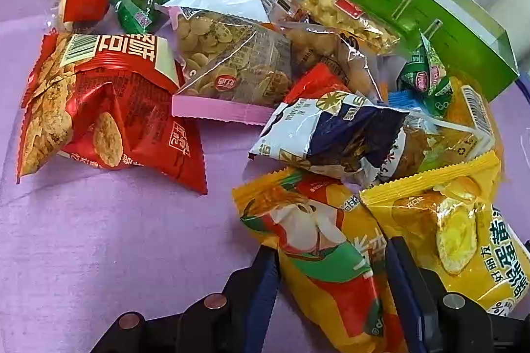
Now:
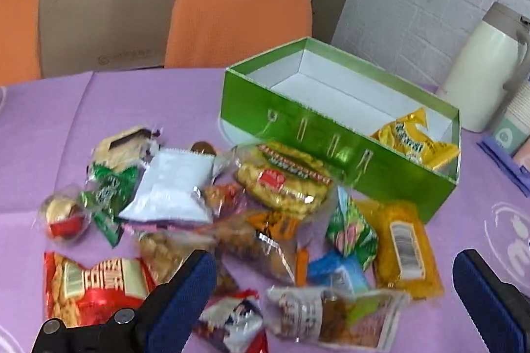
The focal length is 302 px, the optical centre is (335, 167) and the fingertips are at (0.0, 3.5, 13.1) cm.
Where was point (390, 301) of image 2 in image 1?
[473, 140]
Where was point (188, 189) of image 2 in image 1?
out of view
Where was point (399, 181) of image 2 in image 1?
[462, 58]
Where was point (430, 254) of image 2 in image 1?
[497, 127]
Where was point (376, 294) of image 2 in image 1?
[460, 130]
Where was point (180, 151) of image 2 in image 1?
out of view
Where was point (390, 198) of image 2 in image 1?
[456, 68]
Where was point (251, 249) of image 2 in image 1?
[326, 58]
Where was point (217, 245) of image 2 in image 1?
[287, 45]
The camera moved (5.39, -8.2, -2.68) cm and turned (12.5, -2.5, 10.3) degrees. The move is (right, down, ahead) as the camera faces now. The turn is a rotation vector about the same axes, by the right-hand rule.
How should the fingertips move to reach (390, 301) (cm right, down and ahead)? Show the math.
In image 1: (473, 140)
Lens distortion: too large to triangulate
Estimated depth: about 19.2 cm
Right of the camera: about 3.9 cm
Down from the camera: about 9.3 cm
From the fingertips = (right, down, depth) - fingertips = (3.9, 9.3, 19.2) - (0.0, 3.5, 13.1) = (3.9, 5.8, 6.1) cm
Between the fingers? no
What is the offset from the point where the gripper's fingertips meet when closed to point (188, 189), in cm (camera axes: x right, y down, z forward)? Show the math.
In image 1: out of view, so can't triangulate
Estimated depth: about 21.5 cm
Right of the camera: about -11.4 cm
Down from the camera: about 1.7 cm
From the fingertips = (right, down, depth) - fingertips = (-11.4, 1.7, 21.5) - (0.0, 3.5, 13.1) = (-11.4, -1.8, 8.4) cm
Between the fingers? no
